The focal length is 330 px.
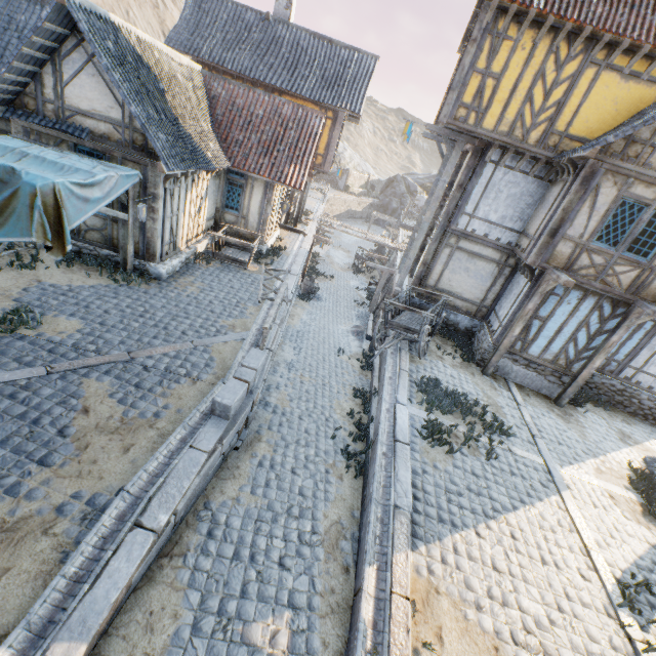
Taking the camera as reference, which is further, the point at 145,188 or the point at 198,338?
the point at 145,188

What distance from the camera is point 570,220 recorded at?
9.46m

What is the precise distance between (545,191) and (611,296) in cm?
412

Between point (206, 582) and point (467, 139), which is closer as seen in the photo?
point (206, 582)

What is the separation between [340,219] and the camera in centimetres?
4681

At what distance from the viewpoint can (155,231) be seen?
1016 centimetres

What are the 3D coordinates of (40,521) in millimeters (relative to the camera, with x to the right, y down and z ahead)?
(-3808, 2559, 4344)

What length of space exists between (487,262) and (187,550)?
12.7 m

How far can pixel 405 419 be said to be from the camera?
813cm

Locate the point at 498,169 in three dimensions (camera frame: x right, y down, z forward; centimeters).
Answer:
(589, -546, 1131)

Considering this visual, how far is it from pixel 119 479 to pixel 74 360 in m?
3.15

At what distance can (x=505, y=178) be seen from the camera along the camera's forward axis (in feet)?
37.3

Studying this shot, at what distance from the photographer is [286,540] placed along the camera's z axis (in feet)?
18.5

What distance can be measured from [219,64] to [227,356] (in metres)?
16.0

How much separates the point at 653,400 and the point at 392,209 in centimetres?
4504

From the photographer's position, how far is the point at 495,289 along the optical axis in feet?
42.7

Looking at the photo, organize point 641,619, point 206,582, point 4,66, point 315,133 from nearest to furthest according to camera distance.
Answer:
point 206,582 → point 641,619 → point 4,66 → point 315,133

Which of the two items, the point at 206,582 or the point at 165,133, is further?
the point at 165,133

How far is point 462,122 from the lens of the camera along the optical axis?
10.4 metres

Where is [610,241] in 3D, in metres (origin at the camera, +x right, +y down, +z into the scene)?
(8.10, -2.48, 9.41)

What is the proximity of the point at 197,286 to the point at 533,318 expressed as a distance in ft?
37.1

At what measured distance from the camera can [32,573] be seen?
153 inches

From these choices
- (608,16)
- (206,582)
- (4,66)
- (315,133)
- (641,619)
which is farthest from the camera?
(315,133)
